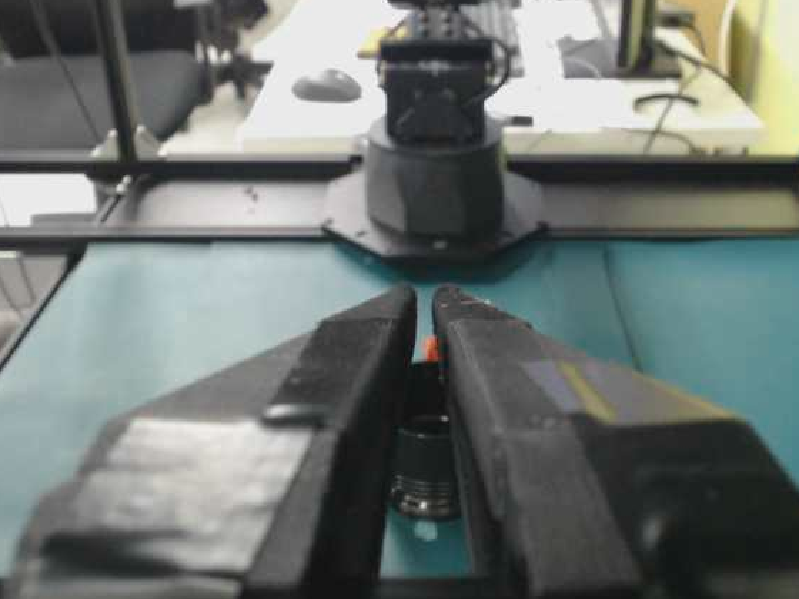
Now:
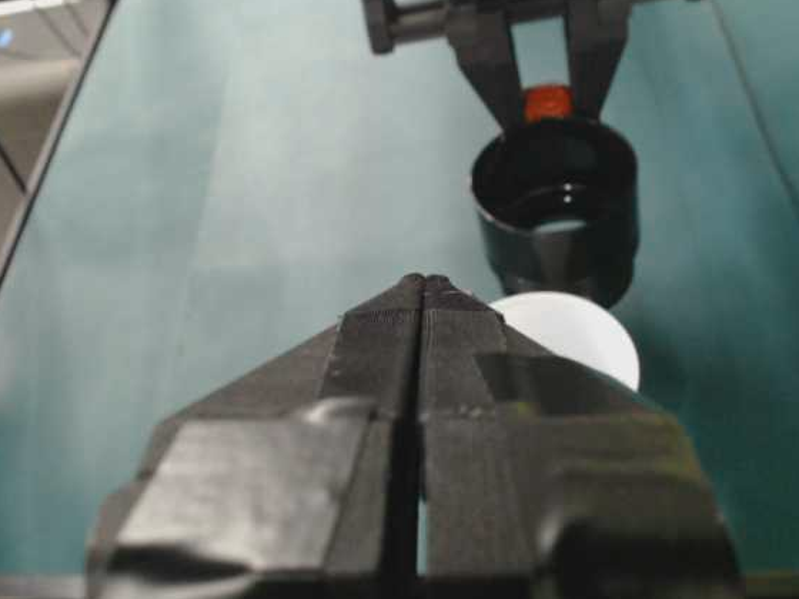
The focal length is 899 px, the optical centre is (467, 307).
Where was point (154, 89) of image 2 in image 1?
[95, 353]
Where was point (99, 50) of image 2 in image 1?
[47, 308]
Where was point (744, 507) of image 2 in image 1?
out of view
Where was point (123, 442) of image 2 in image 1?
out of view
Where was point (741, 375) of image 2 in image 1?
out of view
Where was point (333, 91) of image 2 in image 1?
hidden
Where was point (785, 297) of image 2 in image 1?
out of view
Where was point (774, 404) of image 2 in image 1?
out of view
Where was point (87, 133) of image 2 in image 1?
[17, 385]
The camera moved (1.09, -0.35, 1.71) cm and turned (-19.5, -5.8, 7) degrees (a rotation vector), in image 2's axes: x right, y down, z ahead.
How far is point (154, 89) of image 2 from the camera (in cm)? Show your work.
Match in image 1: (95, 353)
Lens distortion: small
With the camera's turn undone = (95, 353) rotated by (19.5, 5.8, -7) degrees = (177, 85)
Parallax in x = 177 - 154 = 23 px
Pixels from centre = 177 - 467 = -290 px
Depth = (focal length × move right - pixels from centre × move ahead) / parallax = (899 × 1.09 - (-290) × 1.71) / 23 = (979.91 - (-495.9)) / 23 = 1475.81 / 23 = 64.2 cm
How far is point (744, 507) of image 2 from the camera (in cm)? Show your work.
Match in image 1: out of view, so can't triangulate
Estimated depth ≈ 36.9 cm
